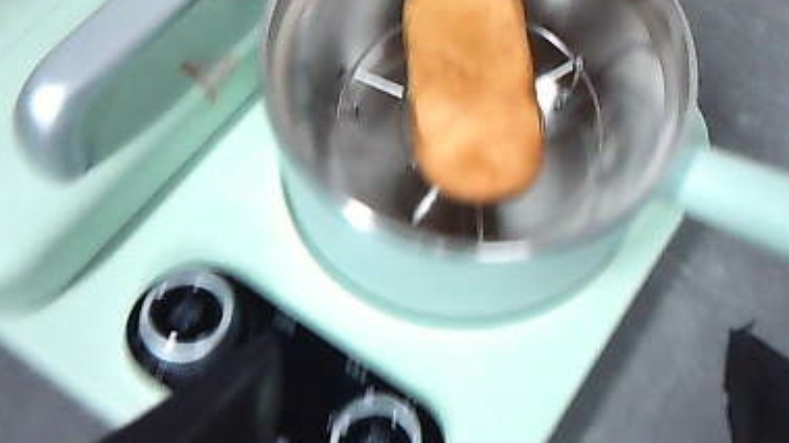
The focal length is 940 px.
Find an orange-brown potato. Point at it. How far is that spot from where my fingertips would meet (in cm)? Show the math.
Where the fingertips would meet: pixel (509, 365), depth ≈ 12.3 cm
Orange-brown potato: pixel (477, 132), depth ≈ 32.7 cm
Ahead = object depth − fingertip depth = 32.7 − 12.3 = 20.4 cm
Right of the fingertips ≈ -0.9 cm
Down from the fingertips ≈ -3.2 cm
Total distance = √(ahead² + right² + down²) = √(20.4² + (-0.9)² + (-3.2)²) = 20.7 cm
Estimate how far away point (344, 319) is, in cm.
36.9
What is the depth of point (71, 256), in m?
0.351
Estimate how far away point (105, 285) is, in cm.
36.4
